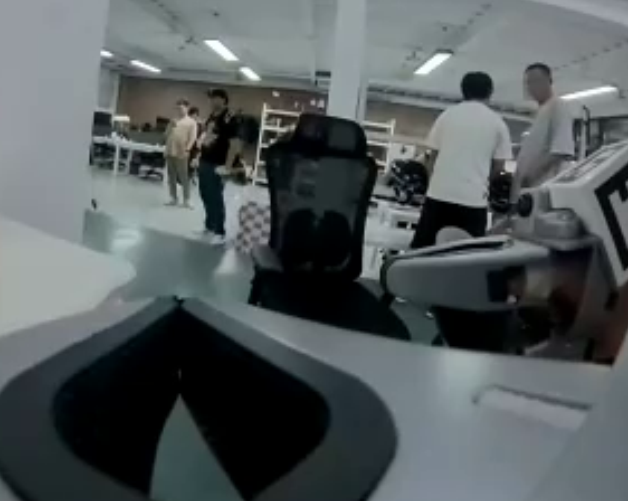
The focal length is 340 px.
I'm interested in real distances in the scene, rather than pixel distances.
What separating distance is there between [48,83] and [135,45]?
425.7 centimetres

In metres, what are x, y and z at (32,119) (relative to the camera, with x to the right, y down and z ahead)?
(-0.738, -0.312, 0.640)

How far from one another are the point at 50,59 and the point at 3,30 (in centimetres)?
19.9

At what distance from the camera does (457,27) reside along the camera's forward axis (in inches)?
149.46

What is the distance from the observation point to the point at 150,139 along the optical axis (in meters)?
4.457

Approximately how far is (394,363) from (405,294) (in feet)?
0.608

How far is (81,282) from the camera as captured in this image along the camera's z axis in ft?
1.652

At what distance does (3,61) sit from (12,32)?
0.269 feet

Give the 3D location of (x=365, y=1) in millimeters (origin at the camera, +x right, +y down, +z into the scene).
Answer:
(592, -2010, 2459)

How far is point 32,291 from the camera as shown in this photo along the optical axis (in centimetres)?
42.3

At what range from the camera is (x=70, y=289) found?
474 millimetres

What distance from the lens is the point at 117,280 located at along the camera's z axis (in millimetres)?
555

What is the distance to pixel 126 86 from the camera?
421.0 cm

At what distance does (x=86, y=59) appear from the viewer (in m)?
0.789

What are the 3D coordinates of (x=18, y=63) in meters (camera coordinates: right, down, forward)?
(-0.708, -0.427, 0.521)

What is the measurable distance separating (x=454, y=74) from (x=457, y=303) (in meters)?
5.864

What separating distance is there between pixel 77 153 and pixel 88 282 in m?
0.663

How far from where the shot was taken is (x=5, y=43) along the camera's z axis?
1.486 feet
